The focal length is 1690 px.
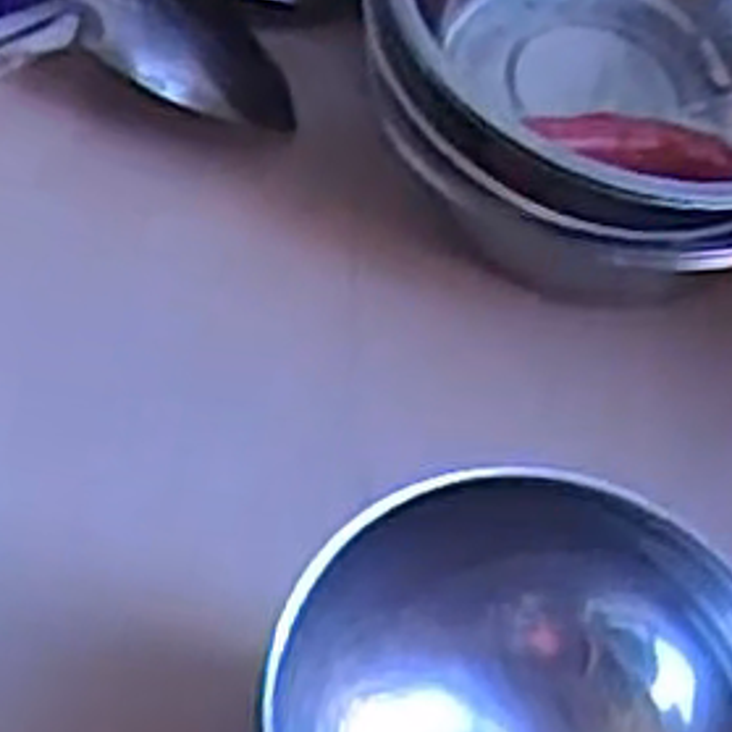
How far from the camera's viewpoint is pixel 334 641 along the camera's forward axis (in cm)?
44.5

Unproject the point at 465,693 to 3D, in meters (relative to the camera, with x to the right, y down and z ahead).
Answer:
(0.027, 0.088, 0.449)

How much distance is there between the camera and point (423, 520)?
0.44 m

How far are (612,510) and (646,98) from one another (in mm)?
289

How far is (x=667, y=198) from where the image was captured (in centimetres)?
58.4

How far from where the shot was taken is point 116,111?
681 mm

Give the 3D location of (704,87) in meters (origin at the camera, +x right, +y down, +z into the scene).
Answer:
(0.132, -0.109, 0.682)

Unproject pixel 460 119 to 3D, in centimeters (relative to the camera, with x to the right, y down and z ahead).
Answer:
(3.1, -8.3, 58.0)

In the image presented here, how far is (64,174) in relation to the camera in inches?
25.85

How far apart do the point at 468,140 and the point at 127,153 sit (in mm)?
154

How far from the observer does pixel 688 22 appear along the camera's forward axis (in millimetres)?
674

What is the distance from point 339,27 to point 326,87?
0.03m

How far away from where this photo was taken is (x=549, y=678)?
445 millimetres

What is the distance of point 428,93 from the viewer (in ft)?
1.91

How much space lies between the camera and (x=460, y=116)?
1.894 feet
